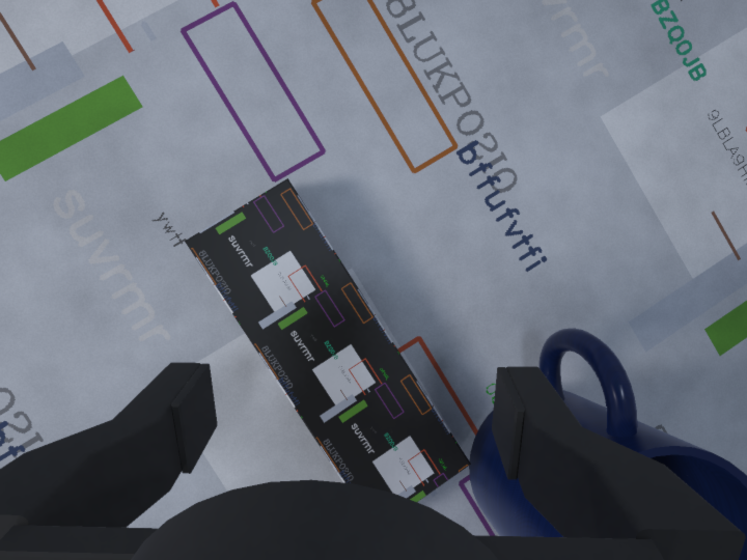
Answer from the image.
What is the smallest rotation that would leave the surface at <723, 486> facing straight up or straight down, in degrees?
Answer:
90 degrees
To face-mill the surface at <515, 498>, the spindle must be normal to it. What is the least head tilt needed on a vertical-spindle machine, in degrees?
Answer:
90 degrees
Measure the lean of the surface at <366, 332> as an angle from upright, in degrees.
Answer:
90 degrees
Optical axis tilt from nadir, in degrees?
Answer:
6 degrees
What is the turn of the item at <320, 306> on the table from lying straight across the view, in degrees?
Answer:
57 degrees
